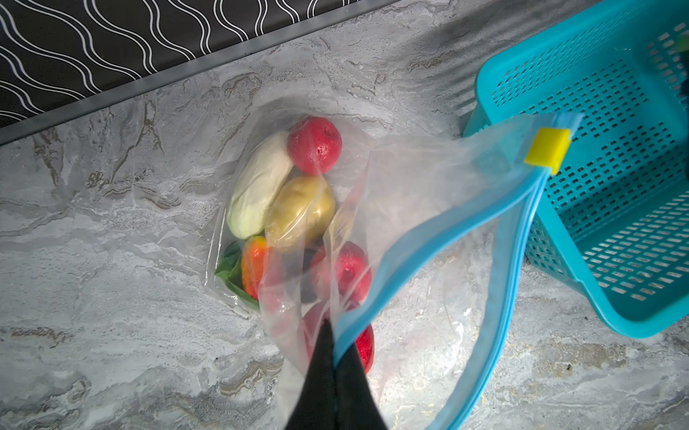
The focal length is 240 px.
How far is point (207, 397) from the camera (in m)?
0.28
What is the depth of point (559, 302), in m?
0.30
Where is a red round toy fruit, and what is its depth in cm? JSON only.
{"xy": [315, 145], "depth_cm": 26.4}
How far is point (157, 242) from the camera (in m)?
0.30
